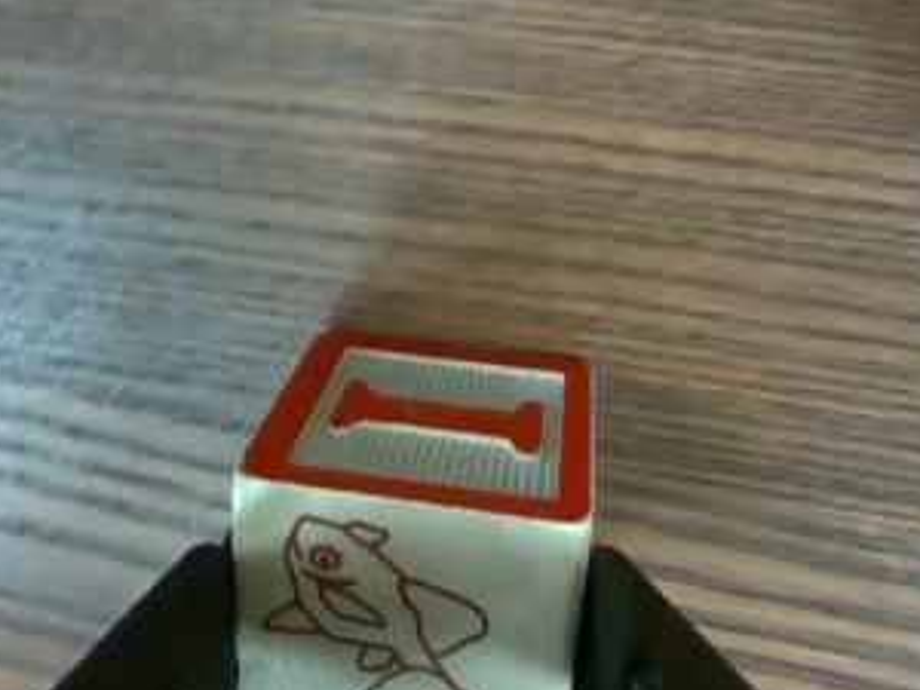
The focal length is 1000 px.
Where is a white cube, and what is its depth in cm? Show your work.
Position in the image: (412, 486)
Edge pixels: (235, 542), (582, 577)
Apparent span = sqrt((582 - 235)^2 + (577 - 542)^2) = 349 px
True span: about 3.0 cm
Distance = focal length * true span / apparent span = 1000 * 3.0 / 349 = 8.6 cm
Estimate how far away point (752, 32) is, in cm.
9.1
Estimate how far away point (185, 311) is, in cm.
11.1
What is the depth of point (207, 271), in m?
0.109
